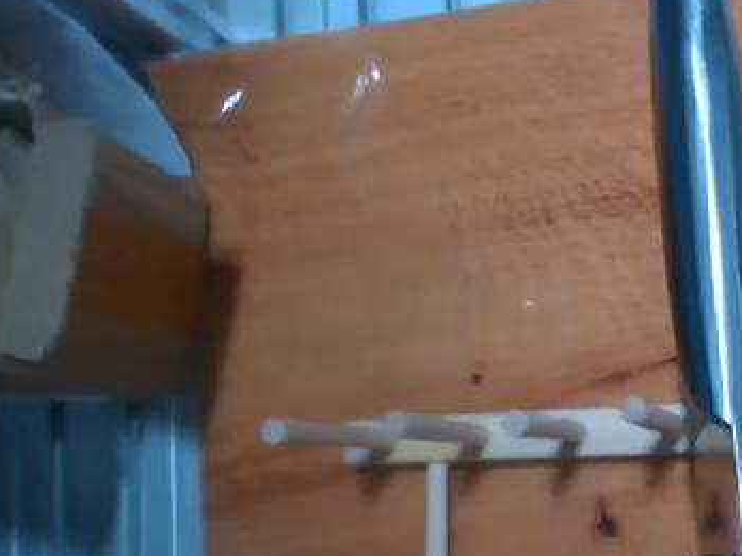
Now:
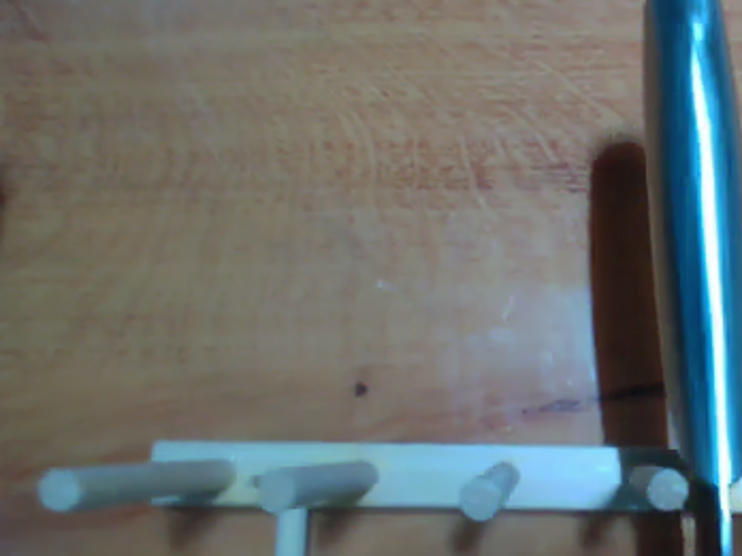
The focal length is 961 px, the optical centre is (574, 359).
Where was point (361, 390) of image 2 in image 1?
[477, 379]
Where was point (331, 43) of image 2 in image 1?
[438, 137]
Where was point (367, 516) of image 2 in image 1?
[492, 469]
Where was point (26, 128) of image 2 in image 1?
[249, 225]
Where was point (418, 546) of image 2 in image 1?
[526, 489]
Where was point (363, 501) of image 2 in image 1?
[483, 455]
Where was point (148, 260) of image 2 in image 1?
[331, 304]
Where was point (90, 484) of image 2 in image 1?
[293, 428]
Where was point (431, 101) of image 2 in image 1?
[508, 166]
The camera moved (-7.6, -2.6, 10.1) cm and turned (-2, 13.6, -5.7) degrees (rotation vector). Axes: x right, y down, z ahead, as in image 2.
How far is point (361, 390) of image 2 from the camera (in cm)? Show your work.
Same point in image 1: (477, 379)
Lens distortion: small
With the camera's turn undone = (477, 379) rotated by (2, -13.6, 5.7) degrees = (237, 323)
Parallax in x = 237 - 361 = -124 px
Pixels from centre = 237 - 574 = -337 px
Depth = (focal length × move right - pixels from centre × move ahead) / parallax = (961 × (-7.6) - (-337) × 10.1) / (-124) = (-7303.6 - (-3403.7)) / (-124) = -3899.9 / (-124) = 31.5 cm
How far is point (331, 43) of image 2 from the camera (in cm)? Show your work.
Same point in image 1: (438, 137)
Lens distortion: small
With the camera's turn undone = (438, 137) rotated by (2, -13.6, 5.7) degrees = (217, 61)
Parallax in x = 217 - 331 = -114 px
Pixels from centre = 217 - 574 = -357 px
Depth = (focal length × move right - pixels from centre × move ahead) / parallax = (961 × (-7.6) - (-357) × 10.1) / (-114) = (-7303.6 - (-3605.7)) / (-114) = -3697.9 / (-114) = 32.4 cm
